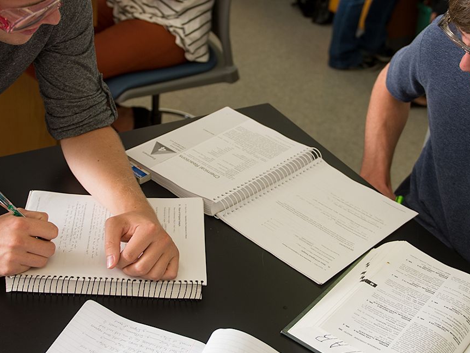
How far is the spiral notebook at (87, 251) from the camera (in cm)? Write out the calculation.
Edge pixels: (5, 277), (205, 285)
Real size ≈ 28.6 cm
Size in pixels = sqrt((205 - 5)^2 + (285 - 277)^2) = 200 px
Focal length ≈ 740 px
Distance from the camera = focal length * real size / size in pixels = 740 * 28.6 / 200 = 105.8 cm
